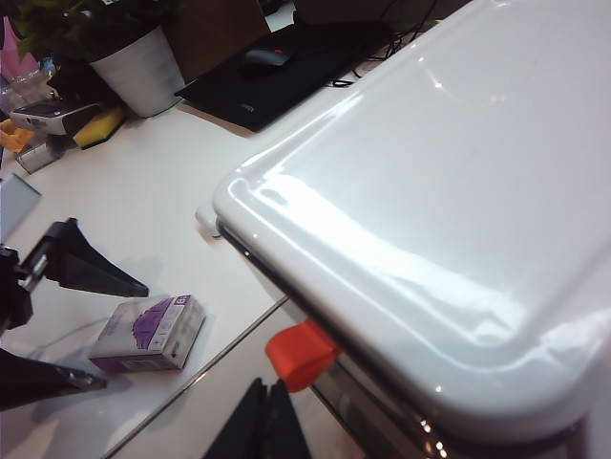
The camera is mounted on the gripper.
Prompt: How far apart are pixel <304, 191> and pixel <65, 332> in real space, point to point? I need it in cm. Round it. Answer in JSON.
Response: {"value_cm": 39}

Prompt: What's the range from the camera to pixel <400, 163>? I need it in cm. Round it. Answer in JSON.
Response: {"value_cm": 13}

Prompt: Could you estimate how far pixel <65, 332> is from the camera? I need it in cm. Round it. Answer in JSON.
Response: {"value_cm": 42}

Prompt: How far is pixel <545, 436> from where the picture was taken? I need it in cm. Round it. Answer in JSON.
Response: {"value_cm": 7}

